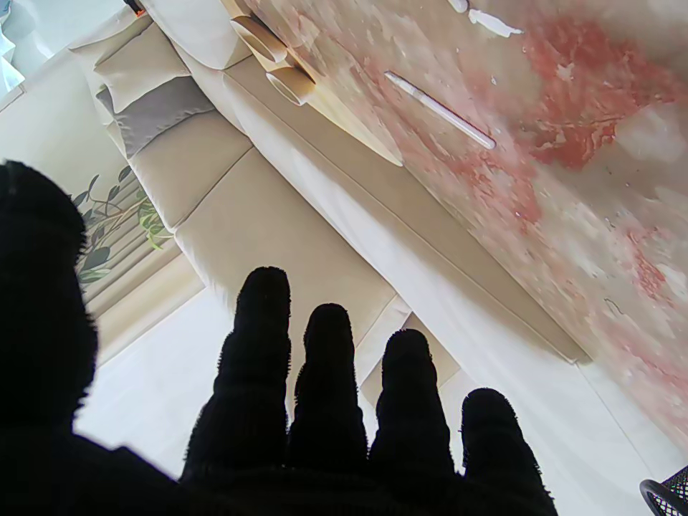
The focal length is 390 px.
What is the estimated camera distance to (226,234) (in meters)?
0.641

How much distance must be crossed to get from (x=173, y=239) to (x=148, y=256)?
53 mm

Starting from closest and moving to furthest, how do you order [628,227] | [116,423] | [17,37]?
[628,227], [116,423], [17,37]

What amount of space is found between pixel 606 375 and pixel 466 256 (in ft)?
0.692

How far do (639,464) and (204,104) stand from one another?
0.868 meters

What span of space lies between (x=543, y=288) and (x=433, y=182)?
19.2cm

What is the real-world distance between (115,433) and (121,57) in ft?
2.720

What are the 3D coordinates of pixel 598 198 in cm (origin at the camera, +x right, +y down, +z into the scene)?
(16.6, -3.9, 27.3)

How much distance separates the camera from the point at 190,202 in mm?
680

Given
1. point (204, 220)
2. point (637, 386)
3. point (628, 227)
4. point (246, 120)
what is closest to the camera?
point (628, 227)

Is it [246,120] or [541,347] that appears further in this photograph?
[246,120]

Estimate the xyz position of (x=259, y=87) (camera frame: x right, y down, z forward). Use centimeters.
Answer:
(-17.1, -34.4, 78.0)

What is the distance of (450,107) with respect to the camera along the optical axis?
363 millimetres

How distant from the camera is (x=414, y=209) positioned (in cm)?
60.5

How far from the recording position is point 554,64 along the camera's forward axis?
0.225m

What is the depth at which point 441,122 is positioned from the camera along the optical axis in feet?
1.317

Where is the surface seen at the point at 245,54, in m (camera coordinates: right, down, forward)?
(-0.214, -0.438, 0.833)

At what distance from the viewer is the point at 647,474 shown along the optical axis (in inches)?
17.37

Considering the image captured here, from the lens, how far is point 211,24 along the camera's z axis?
0.858m

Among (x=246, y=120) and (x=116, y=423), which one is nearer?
(x=116, y=423)

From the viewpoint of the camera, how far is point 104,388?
0.567 metres

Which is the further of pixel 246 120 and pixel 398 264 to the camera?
pixel 246 120

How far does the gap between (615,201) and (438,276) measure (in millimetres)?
306
